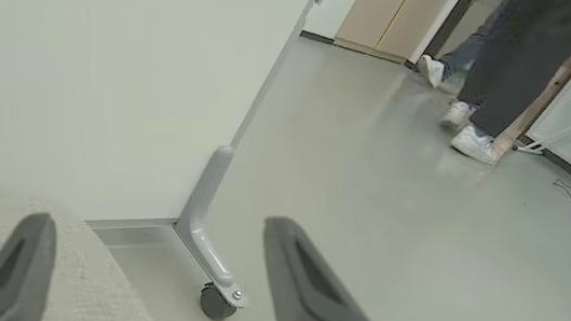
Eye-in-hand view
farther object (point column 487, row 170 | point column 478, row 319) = point column 487, row 170
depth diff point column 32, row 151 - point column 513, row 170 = -2.28 meters
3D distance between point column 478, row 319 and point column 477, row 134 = 1.39 meters
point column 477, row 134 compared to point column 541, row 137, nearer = point column 477, row 134
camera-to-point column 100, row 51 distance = 0.62 meters
